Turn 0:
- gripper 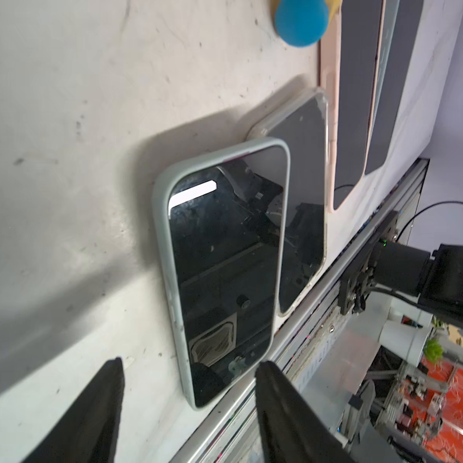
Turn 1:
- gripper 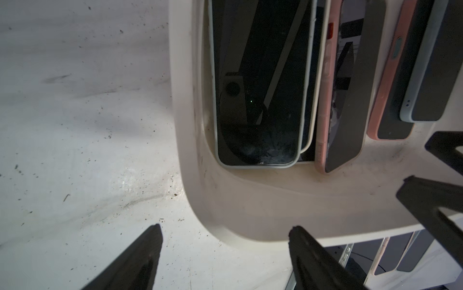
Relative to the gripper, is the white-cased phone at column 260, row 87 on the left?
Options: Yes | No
No
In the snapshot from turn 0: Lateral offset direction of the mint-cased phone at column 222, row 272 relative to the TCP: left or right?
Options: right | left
right
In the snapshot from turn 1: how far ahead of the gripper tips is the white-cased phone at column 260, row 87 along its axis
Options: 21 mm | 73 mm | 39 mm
73 mm
